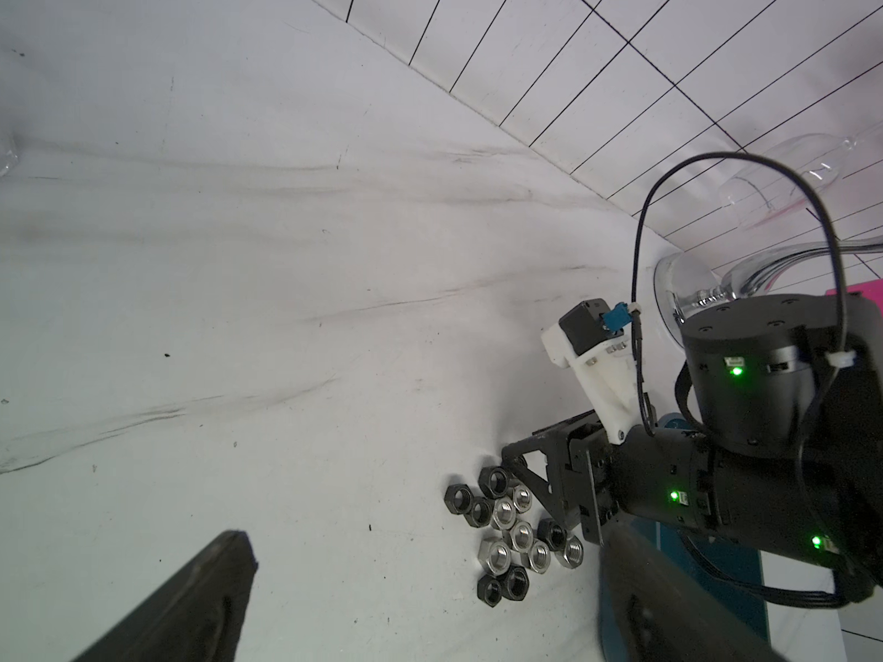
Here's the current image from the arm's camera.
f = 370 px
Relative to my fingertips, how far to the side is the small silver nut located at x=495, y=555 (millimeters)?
70 millimeters to the right.

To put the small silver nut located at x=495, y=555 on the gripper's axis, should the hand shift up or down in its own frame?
It's down in the gripper's frame.

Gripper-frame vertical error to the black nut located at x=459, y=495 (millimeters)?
You'd move 168 millimeters down.

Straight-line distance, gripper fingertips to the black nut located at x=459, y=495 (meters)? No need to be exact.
0.23 meters in a straight line.

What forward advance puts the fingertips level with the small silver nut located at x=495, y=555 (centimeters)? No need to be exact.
Around 14 centimeters to go.

